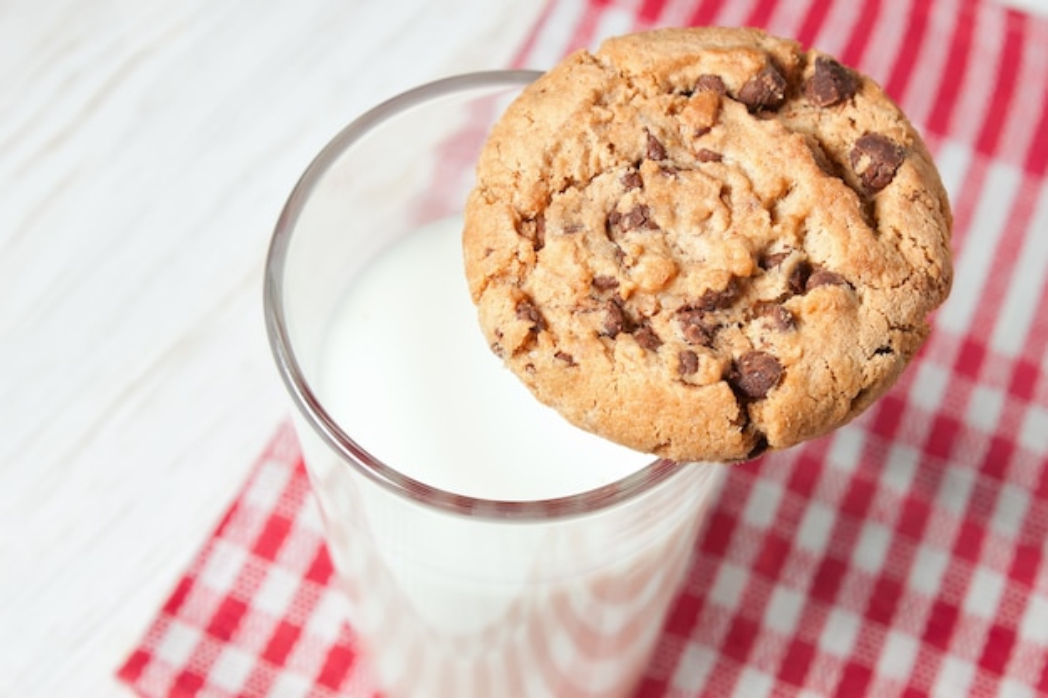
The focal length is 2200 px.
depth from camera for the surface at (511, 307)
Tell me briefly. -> I'd say 32.3 cm.
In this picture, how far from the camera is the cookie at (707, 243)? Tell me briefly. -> Around 33.2 cm.
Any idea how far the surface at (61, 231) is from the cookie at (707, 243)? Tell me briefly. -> About 20.6 cm apart.
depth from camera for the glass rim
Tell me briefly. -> 35.1 cm.
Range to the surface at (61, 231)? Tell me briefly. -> 49.1 cm.
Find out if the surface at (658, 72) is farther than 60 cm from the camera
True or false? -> false
